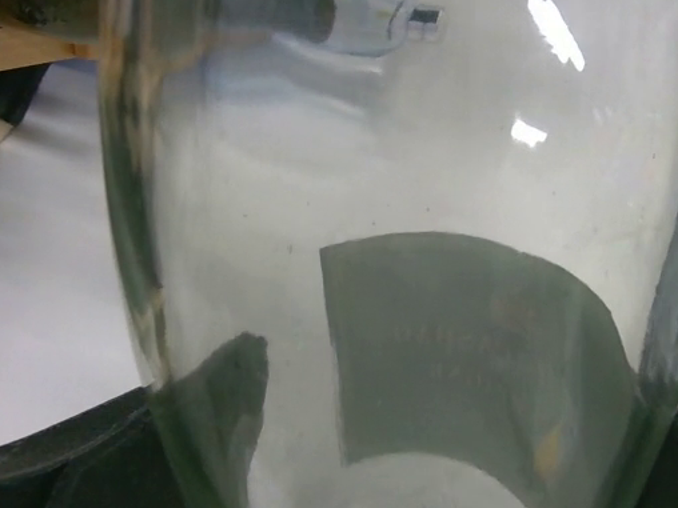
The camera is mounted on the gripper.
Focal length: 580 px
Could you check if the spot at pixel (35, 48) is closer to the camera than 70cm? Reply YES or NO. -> YES.
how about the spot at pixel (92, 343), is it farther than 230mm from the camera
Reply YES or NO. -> YES.
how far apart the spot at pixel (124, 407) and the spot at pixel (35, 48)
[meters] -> About 0.279m apart.
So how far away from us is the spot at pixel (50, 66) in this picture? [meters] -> It's 0.458m away.
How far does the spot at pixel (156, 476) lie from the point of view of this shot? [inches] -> Somewhere near 3.8in.
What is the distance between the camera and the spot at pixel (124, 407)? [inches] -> 4.0in from the camera.
